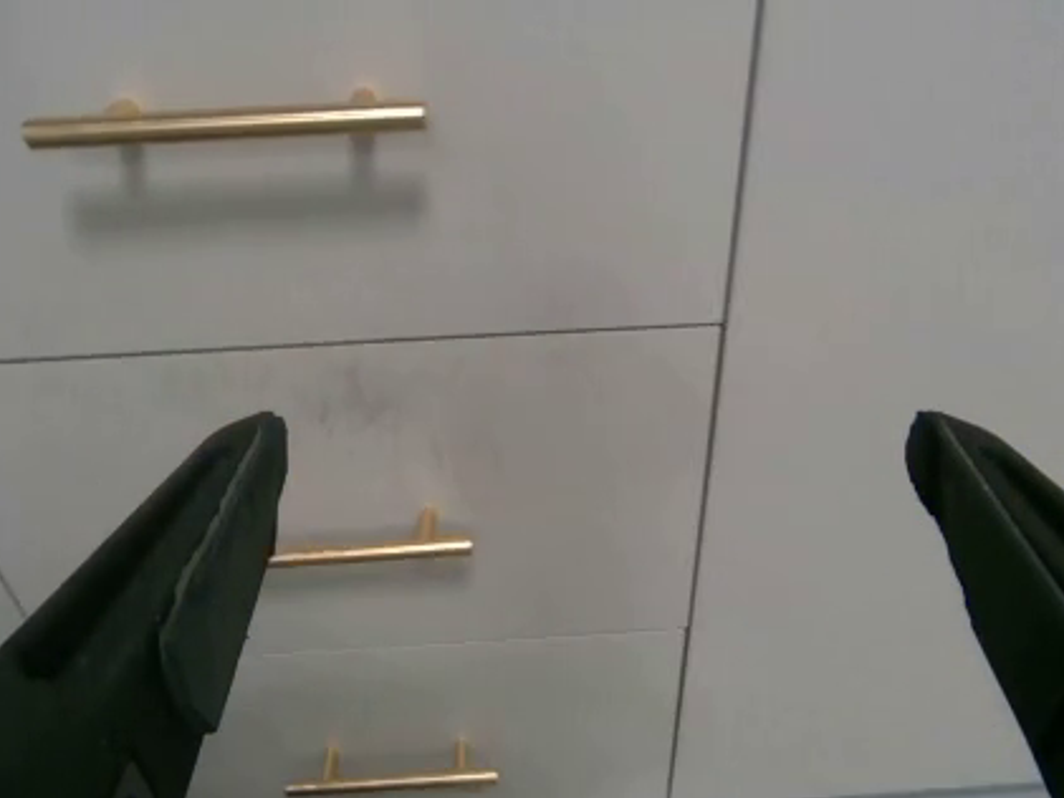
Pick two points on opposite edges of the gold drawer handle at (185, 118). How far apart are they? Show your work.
Physical span ~ 15.2 cm
Endpoints: (23, 127), (424, 107)
Span in pixels = sqrt((424 - 23)**2 + (127 - 107)**2) = 401 px
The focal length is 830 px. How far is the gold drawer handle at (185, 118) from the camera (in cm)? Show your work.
Distance = focal length * physical span / span in pixels = 830 * 15.2 / 401 = 31.5 cm
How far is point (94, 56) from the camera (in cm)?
31.7
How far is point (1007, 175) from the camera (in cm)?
38.5
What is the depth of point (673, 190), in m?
0.376
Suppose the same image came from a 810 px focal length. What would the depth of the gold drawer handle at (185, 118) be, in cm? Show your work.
Distance = focal length * physical span / span in pixels = 810 * 15.2 / 401 = 30.7 cm
